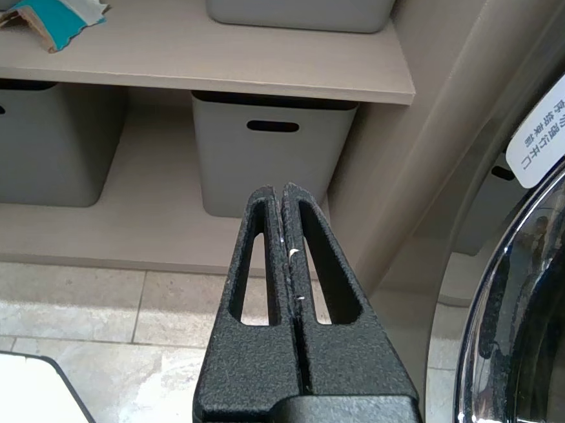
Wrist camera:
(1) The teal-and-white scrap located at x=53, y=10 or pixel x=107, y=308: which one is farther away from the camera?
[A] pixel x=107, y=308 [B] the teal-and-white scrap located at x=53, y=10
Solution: A
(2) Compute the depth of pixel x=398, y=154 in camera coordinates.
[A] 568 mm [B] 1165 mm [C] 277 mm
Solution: A
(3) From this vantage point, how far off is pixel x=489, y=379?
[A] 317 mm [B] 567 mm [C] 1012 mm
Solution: A
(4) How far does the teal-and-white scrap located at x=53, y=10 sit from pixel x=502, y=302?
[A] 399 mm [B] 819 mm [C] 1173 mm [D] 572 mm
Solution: D
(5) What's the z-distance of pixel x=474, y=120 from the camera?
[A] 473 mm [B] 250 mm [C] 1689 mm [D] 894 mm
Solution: A
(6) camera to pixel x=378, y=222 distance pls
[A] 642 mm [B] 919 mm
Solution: A
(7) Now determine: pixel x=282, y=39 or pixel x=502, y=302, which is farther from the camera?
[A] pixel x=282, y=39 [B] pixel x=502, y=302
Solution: A
